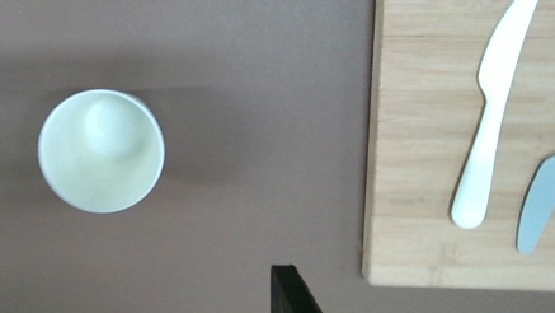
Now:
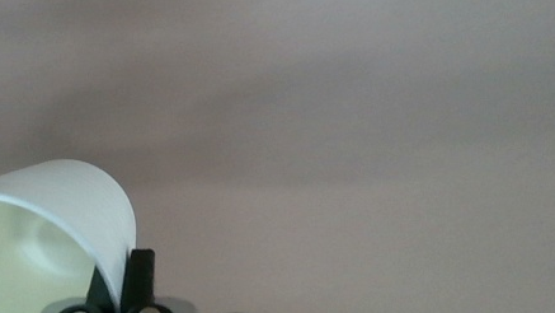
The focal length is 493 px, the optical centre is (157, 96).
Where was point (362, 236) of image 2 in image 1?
[136, 250]
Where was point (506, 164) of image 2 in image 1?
[239, 208]
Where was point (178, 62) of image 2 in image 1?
[16, 98]
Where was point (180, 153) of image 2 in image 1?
[9, 166]
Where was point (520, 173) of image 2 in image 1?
[249, 216]
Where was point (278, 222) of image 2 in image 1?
[76, 231]
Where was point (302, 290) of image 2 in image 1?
[89, 290]
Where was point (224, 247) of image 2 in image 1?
[33, 247]
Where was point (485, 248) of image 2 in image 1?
[224, 272]
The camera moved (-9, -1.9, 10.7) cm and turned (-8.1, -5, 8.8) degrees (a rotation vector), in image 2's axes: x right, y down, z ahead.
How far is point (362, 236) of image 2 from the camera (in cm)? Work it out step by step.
Match in image 1: (136, 250)
Lens distortion: small
With the camera's turn undone = (136, 250) rotated by (8.1, 5, -8.8) degrees = (197, 175)
Shift in x = 197 - 362 = -165 px
Pixels from centre = 197 - 157 = 40 px
Depth = (focal length * move right - pixels from centre * move ahead) / shift = (493 * (-9) - 40 * 10.7) / (-165) = (-4437 - 428) / (-165) = -4865 / (-165) = 29.5 cm
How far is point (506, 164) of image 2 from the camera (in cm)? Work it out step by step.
Match in image 1: (239, 208)
Lens distortion: small
With the camera's turn undone = (239, 208) rotated by (8.1, 5, -8.8) degrees = (293, 121)
Shift in x = 293 - 506 = -213 px
Pixels from centre = 293 - 157 = 136 px
Depth = (focal length * move right - pixels from centre * move ahead) / shift = (493 * (-9) - 136 * 10.7) / (-213) = (-4437 - 1455.2) / (-213) = -5892.2 / (-213) = 27.7 cm
